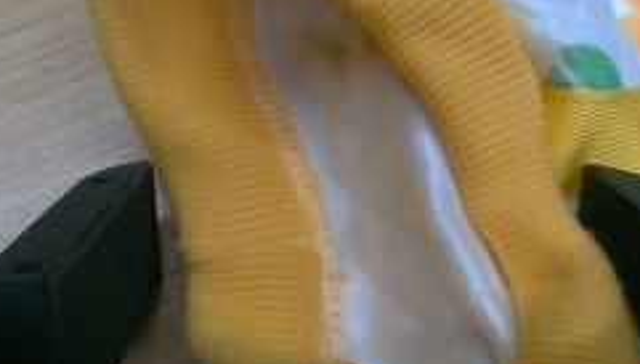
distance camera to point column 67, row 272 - 6.4 centimetres
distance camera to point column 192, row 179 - 8.2 centimetres
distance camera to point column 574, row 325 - 6.7 centimetres
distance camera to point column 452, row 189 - 8.4 centimetres
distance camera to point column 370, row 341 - 8.2 centimetres
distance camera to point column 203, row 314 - 7.8 centimetres
